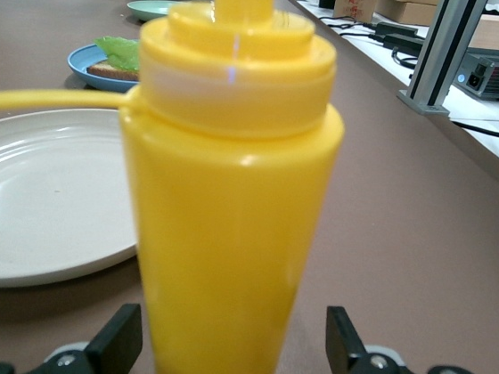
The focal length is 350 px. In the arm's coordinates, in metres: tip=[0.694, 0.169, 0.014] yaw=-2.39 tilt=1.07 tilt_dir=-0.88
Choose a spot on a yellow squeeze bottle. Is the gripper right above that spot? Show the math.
Yellow squeeze bottle: pixel (231, 224)
Going straight down, the gripper lands at: (235, 335)
Offset right in the image ~ -0.004 m
Offset up in the image ~ -0.051 m (measured parallel to the ground, though from here the point appears above the landing spot)
Image right, in the arm's axes = (cos(yaw), sin(yaw)) = (cos(-2.39), sin(-2.39)) = (-0.731, -0.683)
Image up, in the arm's axes = (-sin(yaw), cos(yaw)) = (0.683, -0.731)
Move = offset right * image right + offset up * image up = -0.004 * (-0.731, -0.683) + (-0.051) * (0.683, -0.731) = (-0.032, 0.040) m
Goal = tip + move = (0.694, 0.169) + (-0.032, 0.040) = (0.662, 0.209) m
Distance to move = sqrt((-0.032)**2 + 0.040**2) = 0.051 m
Lined up (within 0.02 m)? 0.051 >= 0.02, so no
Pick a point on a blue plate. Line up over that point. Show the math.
Blue plate: pixel (84, 63)
Going straight down, the gripper lands at: (235, 335)
Offset right in the image ~ -0.212 m
Offset up in the image ~ 0.362 m
Image right, in the arm's axes = (cos(yaw), sin(yaw)) = (cos(-2.39), sin(-2.39)) = (-0.731, -0.683)
Image up, in the arm's axes = (-sin(yaw), cos(yaw)) = (0.683, -0.731)
Move = offset right * image right + offset up * image up = -0.212 * (-0.731, -0.683) + 0.362 * (0.683, -0.731) = (0.402, -0.120) m
Goal = tip + move = (0.694, 0.169) + (0.402, -0.120) = (1.096, 0.049) m
Distance to move = sqrt(0.402**2 + (-0.120)**2) = 0.420 m
Lined up to begin with (within 0.02 m)? 0.420 >= 0.02, so no
